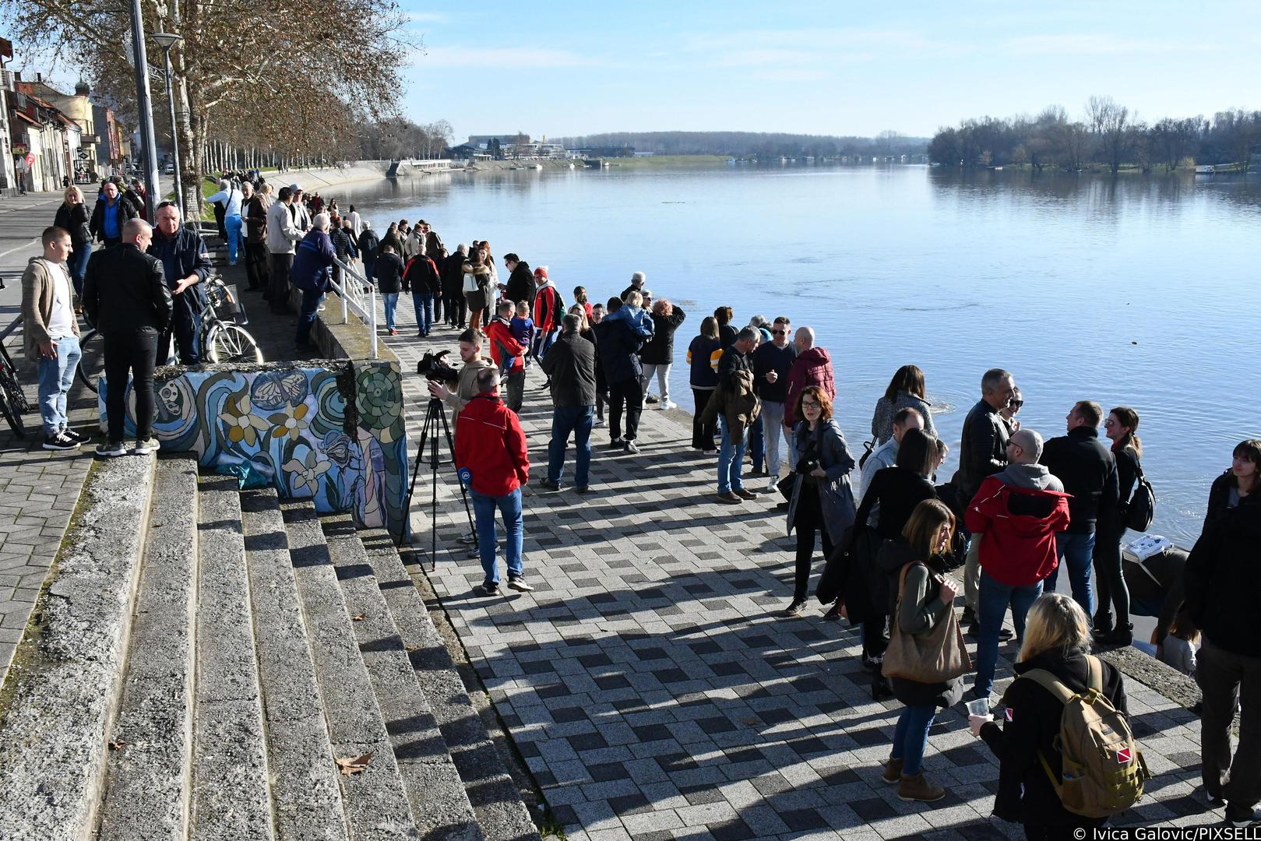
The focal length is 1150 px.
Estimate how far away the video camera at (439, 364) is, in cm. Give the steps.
Endpoints: (417, 370), (458, 371)
Actual size ≈ 31.1 cm
Size in pixels = sqrt((458 - 417)^2 + (371 - 370)^2) = 41 px
Distance = focal length * actual size / size in pixels = 1150 * 31.1 / 41 = 872.3 cm
